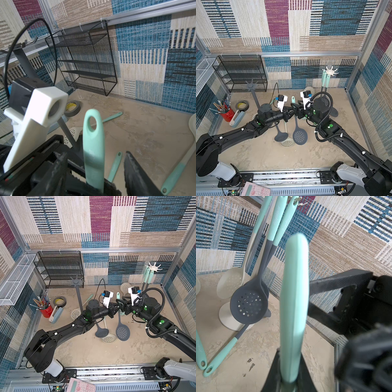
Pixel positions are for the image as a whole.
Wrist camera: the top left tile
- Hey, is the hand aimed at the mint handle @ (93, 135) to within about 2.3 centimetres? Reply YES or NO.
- YES
